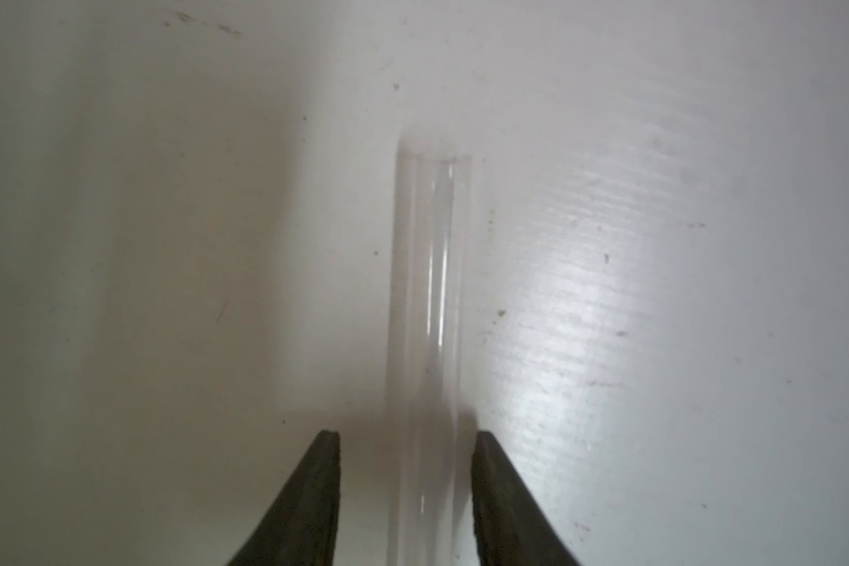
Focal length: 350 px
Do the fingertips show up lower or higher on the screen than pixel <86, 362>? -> Lower.
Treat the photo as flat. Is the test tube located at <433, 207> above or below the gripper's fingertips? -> Above.
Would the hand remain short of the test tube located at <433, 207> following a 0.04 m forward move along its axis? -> Nope.
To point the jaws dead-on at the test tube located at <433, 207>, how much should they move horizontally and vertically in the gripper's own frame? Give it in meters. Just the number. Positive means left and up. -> -0.01, +0.06
